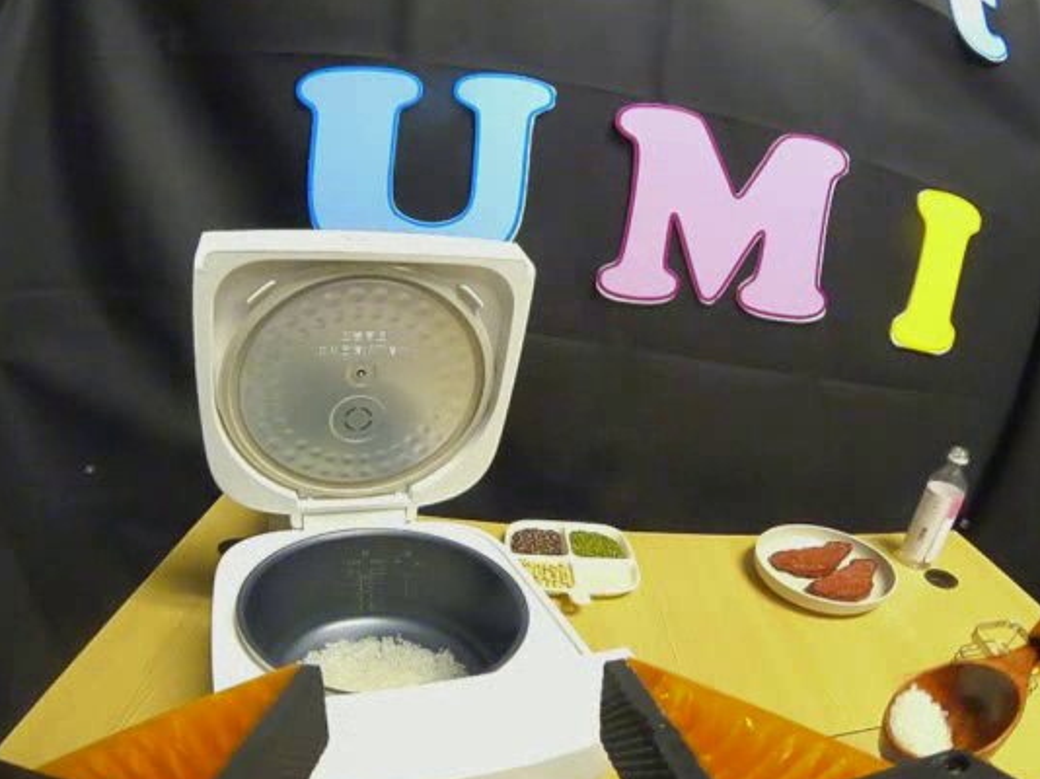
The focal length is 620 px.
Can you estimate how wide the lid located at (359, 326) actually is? The lid located at (359, 326): about 240 mm.
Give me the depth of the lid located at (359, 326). Roughly 434 mm.
